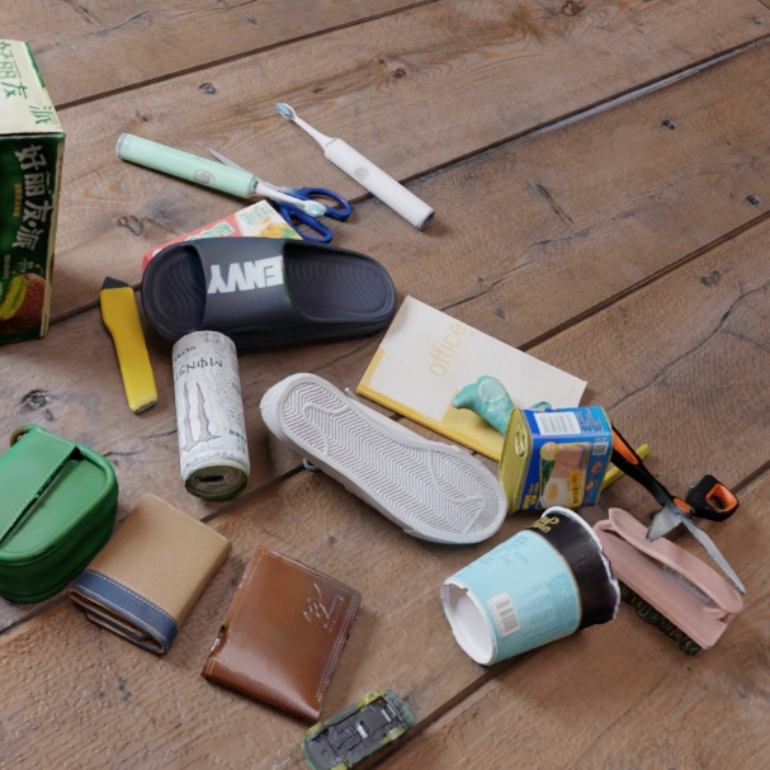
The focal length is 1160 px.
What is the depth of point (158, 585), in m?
0.914
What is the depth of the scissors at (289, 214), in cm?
122.5
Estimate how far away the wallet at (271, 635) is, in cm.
93.1
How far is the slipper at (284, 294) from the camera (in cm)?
109.0
